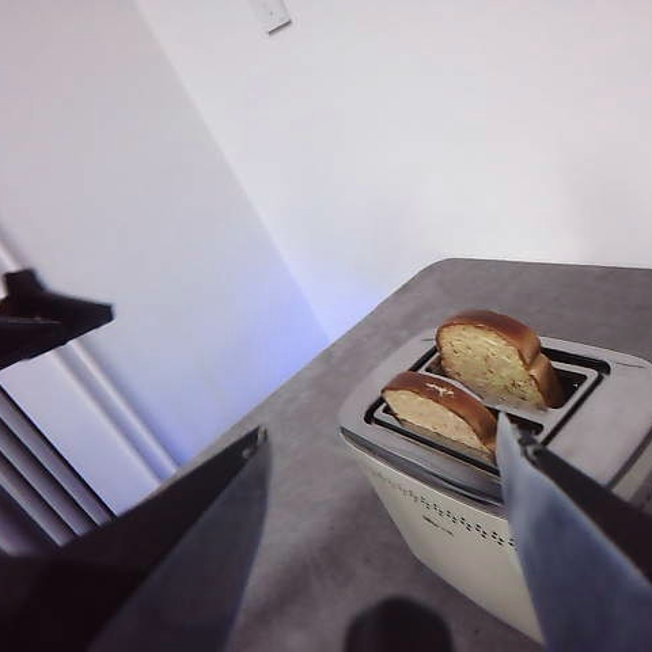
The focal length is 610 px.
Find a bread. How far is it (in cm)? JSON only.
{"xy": [491, 352], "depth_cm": 46.8}
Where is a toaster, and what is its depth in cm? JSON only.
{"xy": [614, 428], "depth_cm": 37.9}
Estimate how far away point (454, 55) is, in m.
0.872
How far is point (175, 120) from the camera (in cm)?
143.6
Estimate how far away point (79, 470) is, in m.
1.422
